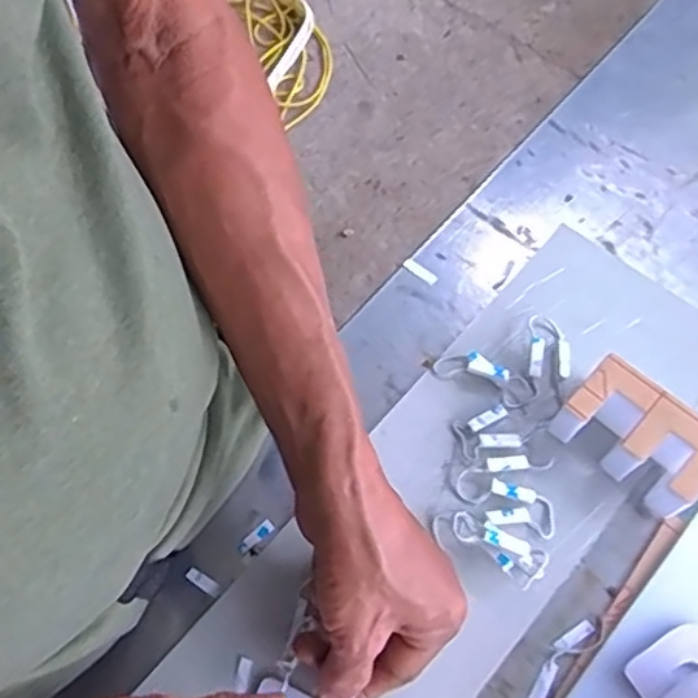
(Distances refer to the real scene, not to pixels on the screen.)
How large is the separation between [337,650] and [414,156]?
1.295 meters

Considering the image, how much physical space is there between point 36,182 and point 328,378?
156mm

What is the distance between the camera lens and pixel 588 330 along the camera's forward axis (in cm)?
52.5

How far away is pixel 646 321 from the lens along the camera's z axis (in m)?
0.530

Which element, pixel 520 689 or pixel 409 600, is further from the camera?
pixel 520 689

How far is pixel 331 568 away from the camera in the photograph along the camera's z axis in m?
0.360

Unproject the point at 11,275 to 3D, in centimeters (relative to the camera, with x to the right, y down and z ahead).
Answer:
(-10.6, -2.3, 23.6)

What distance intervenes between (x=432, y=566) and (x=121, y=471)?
0.558 ft

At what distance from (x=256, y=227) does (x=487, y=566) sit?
0.233 m

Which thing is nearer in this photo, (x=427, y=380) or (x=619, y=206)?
(x=427, y=380)

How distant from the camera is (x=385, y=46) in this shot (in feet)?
5.484

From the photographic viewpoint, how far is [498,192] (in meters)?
0.579

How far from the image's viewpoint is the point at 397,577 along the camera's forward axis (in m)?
0.361

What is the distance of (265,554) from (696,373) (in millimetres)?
295

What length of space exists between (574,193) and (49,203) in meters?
0.412

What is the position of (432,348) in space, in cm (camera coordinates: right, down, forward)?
(5.4, 0.0, 51.7)

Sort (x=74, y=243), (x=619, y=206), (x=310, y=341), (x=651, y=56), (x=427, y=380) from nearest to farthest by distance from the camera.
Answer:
(x=74, y=243) < (x=310, y=341) < (x=427, y=380) < (x=619, y=206) < (x=651, y=56)

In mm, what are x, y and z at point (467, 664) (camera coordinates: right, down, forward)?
(63, 171, 429)

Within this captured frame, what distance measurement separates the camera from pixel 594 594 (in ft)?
1.509

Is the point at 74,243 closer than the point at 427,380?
Yes

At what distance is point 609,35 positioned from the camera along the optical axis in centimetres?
171.0

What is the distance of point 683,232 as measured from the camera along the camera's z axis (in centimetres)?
56.4

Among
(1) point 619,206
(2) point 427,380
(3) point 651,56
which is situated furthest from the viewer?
(3) point 651,56
